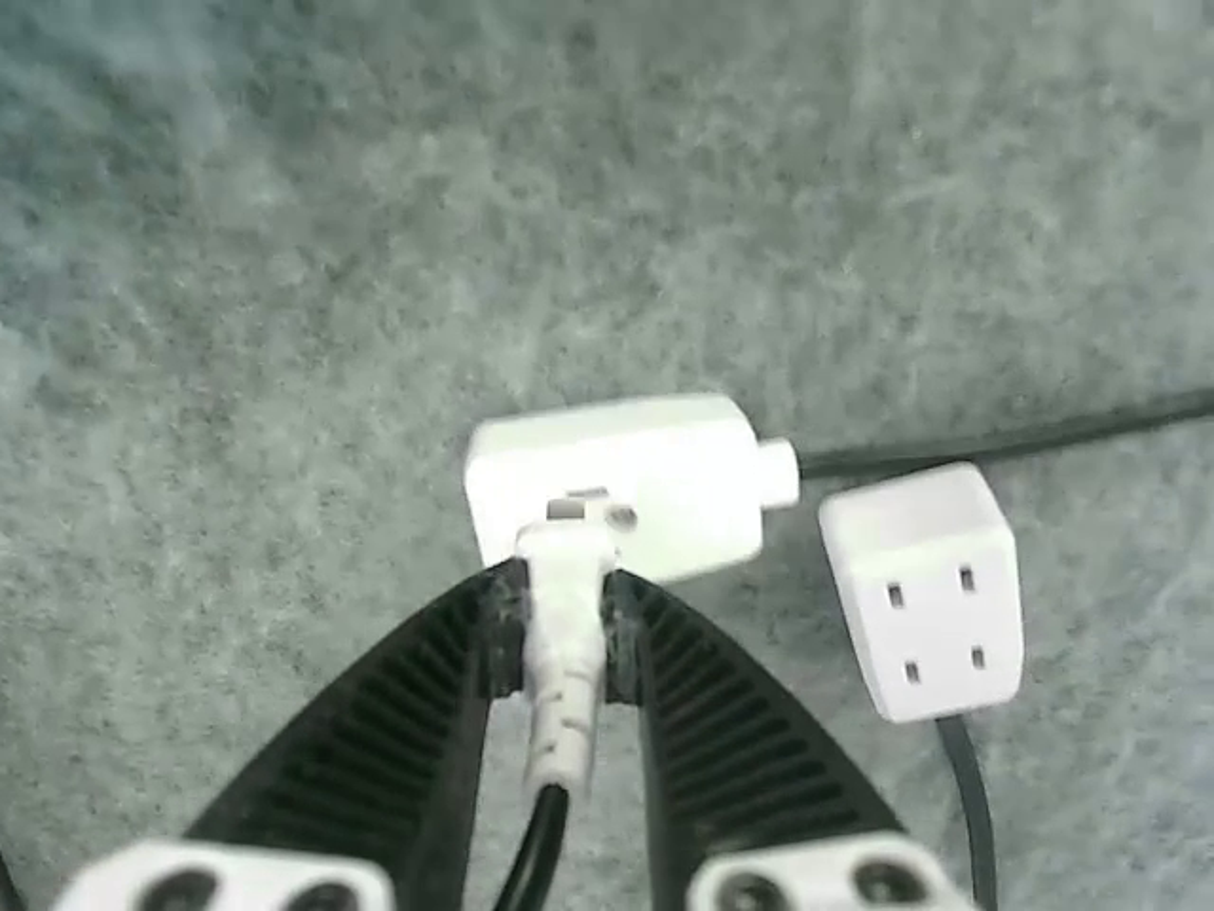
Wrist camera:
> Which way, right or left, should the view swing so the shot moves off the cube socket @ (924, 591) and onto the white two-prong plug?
left
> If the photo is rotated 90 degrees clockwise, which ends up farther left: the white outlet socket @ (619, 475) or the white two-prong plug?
the white two-prong plug
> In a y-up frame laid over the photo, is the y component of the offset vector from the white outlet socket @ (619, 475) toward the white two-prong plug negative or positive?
negative
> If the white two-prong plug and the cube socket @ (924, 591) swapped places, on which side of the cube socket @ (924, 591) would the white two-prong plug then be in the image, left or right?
right
